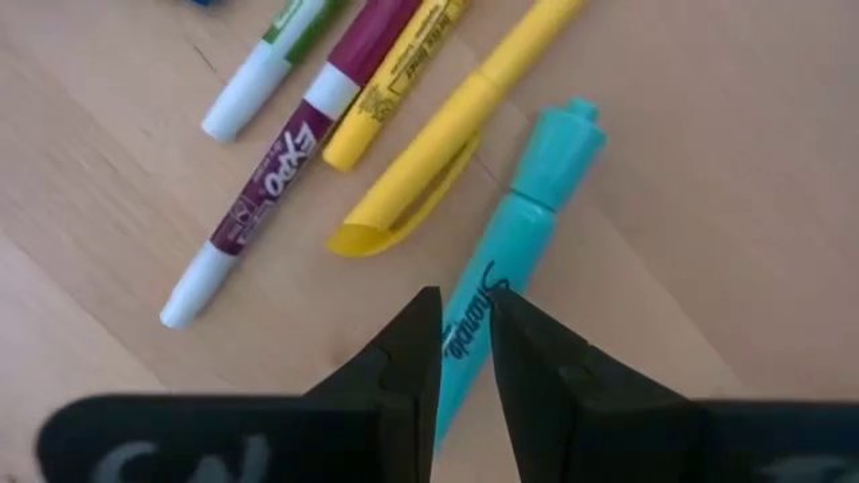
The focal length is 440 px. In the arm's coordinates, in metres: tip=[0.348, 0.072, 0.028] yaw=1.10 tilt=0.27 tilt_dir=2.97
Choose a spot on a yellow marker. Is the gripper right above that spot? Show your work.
Yellow marker: pixel (383, 219)
Where the gripper would land: (472, 310)
Gap right in the image ≈ -0.025 m
Gap up in the image ≈ 0.024 m
Image right, in the arm's axes = (cos(yaw), sin(yaw)) = (cos(1.10), sin(1.10)) = (0.454, 0.891)
Image up, in the arm's axes = (-sin(yaw), cos(yaw)) = (-0.891, 0.454)
Move = gap right * image right + gap up * image up = -0.025 * (0.454, 0.891) + 0.024 * (-0.891, 0.454) = (-0.033, -0.011) m
New position = tip + move = (0.348, 0.072) + (-0.033, -0.011) = (0.315, 0.061) m
Distance to move = sqrt((-0.033)^2 + (-0.011)^2) = 0.035 m
Lined up (within 0.02 m)? 0.035 >= 0.02, so no
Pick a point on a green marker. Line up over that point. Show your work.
Green marker: pixel (282, 38)
Where the gripper would land: (472, 310)
Gap right in the image ≈ -0.051 m
Gap up in the image ≈ 0.072 m
Image right, in the arm's axes = (cos(yaw), sin(yaw)) = (cos(1.10), sin(1.10)) = (0.454, 0.891)
Image up, in the arm's axes = (-sin(yaw), cos(yaw)) = (-0.891, 0.454)
Move = gap right * image right + gap up * image up = -0.051 * (0.454, 0.891) + 0.072 * (-0.891, 0.454) = (-0.087, -0.013) m
New position = tip + move = (0.348, 0.072) + (-0.087, -0.013) = (0.261, 0.059) m
Distance to move = sqrt((-0.087)^2 + (-0.013)^2) = 0.088 m
Lined up before the move (within 0.02 m)? 0.088 >= 0.02, so no
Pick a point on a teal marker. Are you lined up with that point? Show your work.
Teal marker: pixel (568, 140)
Where the gripper would land: (472, 310)
Gap right in the image ≈ 0.023 m
Gap up in the image ≈ 0.044 m
Image right, in the arm's axes = (cos(yaw), sin(yaw)) = (cos(1.10), sin(1.10)) = (0.454, 0.891)
Image up, in the arm's axes = (-sin(yaw), cos(yaw)) = (-0.891, 0.454)
Move = gap right * image right + gap up * image up = 0.023 * (0.454, 0.891) + 0.044 * (-0.891, 0.454) = (-0.029, 0.040) m
New position = tip + move = (0.348, 0.072) + (-0.029, 0.040) = (0.319, 0.112) m
Distance to move = sqrt((-0.029)^2 + 0.040^2) = 0.049 m
Lined up (within 0.02 m)? 0.049 >= 0.02, so no
